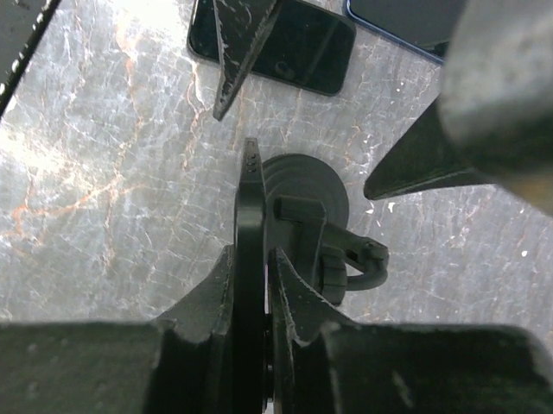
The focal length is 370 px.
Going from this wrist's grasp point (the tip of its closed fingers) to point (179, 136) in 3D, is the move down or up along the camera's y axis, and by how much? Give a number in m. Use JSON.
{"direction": "up", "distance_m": 0.079}

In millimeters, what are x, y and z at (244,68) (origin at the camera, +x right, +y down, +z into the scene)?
(-11, -48, 128)

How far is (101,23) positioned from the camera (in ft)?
0.954

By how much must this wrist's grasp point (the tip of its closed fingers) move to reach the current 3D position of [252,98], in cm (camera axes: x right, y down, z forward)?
(-1.3, -11.5, 18.8)

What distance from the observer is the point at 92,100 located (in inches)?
11.76

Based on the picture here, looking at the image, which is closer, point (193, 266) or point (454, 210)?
point (193, 266)

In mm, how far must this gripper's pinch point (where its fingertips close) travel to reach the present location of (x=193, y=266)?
216

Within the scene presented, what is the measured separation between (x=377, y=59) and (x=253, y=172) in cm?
30.7

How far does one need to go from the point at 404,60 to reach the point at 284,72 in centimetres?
12.8

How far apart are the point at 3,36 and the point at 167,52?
121 mm

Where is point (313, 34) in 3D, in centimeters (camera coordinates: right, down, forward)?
(3.2, -15.4, 33.6)

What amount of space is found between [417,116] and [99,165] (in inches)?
12.20

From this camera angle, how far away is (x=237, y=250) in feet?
0.286

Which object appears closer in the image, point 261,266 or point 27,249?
point 261,266

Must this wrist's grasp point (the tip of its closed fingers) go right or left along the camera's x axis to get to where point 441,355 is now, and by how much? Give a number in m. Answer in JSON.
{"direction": "right", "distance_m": 0.023}

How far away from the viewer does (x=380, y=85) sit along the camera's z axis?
14.61 inches

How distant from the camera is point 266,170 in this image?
34.2 cm

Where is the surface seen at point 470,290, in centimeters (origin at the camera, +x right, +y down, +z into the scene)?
(23.1, 10.0, 45.5)

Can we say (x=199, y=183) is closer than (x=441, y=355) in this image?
No

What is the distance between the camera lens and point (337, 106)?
1.187 ft

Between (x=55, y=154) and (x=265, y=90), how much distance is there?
0.615 feet

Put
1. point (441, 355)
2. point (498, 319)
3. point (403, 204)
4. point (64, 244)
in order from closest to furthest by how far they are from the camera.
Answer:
1. point (441, 355)
2. point (64, 244)
3. point (403, 204)
4. point (498, 319)

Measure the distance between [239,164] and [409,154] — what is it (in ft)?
0.658

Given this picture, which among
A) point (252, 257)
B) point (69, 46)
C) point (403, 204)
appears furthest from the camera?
point (403, 204)

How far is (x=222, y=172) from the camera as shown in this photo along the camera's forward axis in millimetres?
341

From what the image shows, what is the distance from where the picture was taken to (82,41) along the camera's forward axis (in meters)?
0.289

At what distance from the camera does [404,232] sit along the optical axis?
0.411 meters
